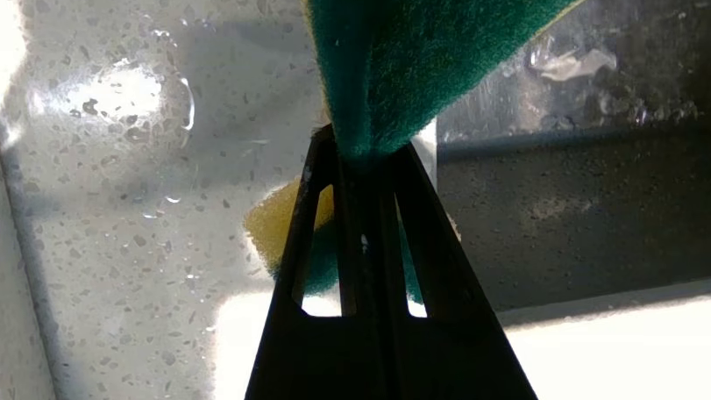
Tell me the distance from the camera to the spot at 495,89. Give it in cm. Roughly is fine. 45
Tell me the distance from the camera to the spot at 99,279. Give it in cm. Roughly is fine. 20
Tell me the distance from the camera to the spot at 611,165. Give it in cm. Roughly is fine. 43
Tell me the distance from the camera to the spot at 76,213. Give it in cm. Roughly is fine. 19
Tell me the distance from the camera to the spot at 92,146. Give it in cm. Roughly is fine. 19
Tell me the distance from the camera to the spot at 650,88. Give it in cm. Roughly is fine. 48
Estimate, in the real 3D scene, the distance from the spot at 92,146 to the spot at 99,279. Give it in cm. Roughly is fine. 5
